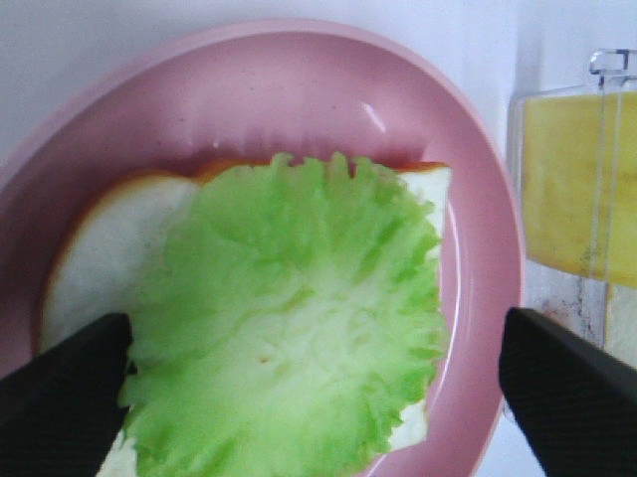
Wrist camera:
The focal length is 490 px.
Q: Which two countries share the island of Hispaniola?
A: Haiti and the Dominican Republic share the island of Hispaniola.
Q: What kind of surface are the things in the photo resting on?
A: A plain, pale whitish surface
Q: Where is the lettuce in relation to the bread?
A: The lettuce is on top of the bread.
Q: Please compare the point at x=344, y=375 and the point at x=49, y=166 and say which is nearer to the camera.
A: the point at x=49, y=166
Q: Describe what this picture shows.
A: Seen from above between two dark, blurry gripper fingers, a piece of green lettuce lies on white bread with a brown crust in a pink dish, with a clear container holding something yellow at the right.
Q: Depth of the plate seen at x=299, y=79 from the viewer, in centimeters? Round it.
A: 15 centimeters
Q: Say the depth of the point at x=338, y=275. Use centimeters. Round it.
A: 15 centimeters
